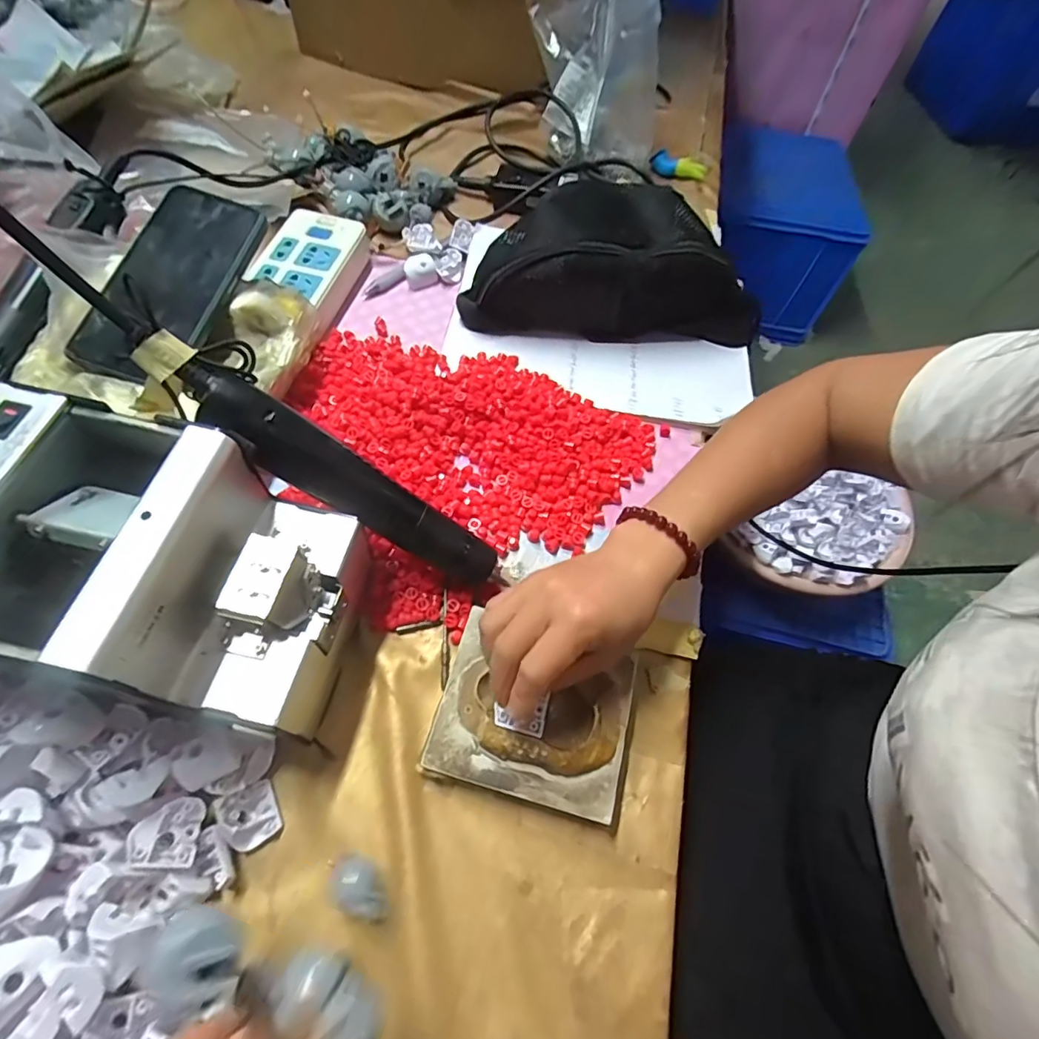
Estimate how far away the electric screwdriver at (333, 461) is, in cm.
34.0
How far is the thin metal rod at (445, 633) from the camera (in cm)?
37.1
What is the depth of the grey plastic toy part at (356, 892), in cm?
28.8
